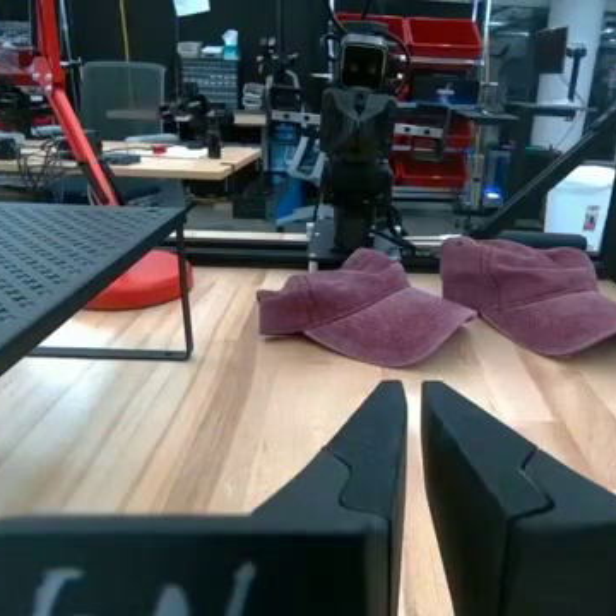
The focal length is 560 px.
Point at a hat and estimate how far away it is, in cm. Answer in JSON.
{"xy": [355, 307], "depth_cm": 53.4}
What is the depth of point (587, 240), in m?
0.858
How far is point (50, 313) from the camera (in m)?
0.255
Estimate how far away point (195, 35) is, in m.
4.199
